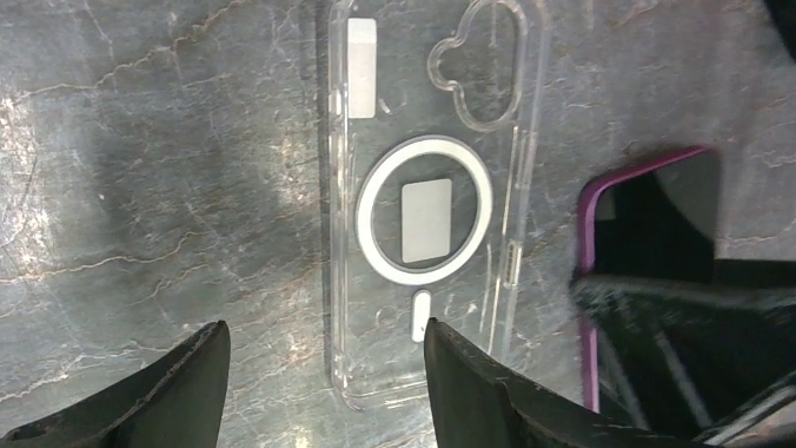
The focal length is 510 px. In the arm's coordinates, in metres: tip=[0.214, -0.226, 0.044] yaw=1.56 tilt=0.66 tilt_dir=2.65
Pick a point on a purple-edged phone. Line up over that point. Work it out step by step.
Purple-edged phone: pixel (645, 204)
Where the gripper would land: (292, 294)
Gap right in the picture ≈ 0.160 m
Gap up in the picture ≈ 0.025 m
Picture right, in the arm's axes = (cos(yaw), sin(yaw)) = (cos(1.56), sin(1.56)) = (0.011, 1.000)
Picture up, in the arm's axes = (-sin(yaw), cos(yaw)) = (-1.000, 0.011)
Move = gap right × picture right + gap up × picture up = 0.160 × (0.011, 1.000) + 0.025 × (-1.000, 0.011) = (-0.023, 0.160) m
Target = tip + move = (0.214, -0.226) + (-0.023, 0.160) = (0.191, -0.066) m
Length of the move = √((-0.023)² + 0.160²) = 0.162 m
Lined up before the move (within 0.02 m)? 0.162 ≥ 0.02, so no
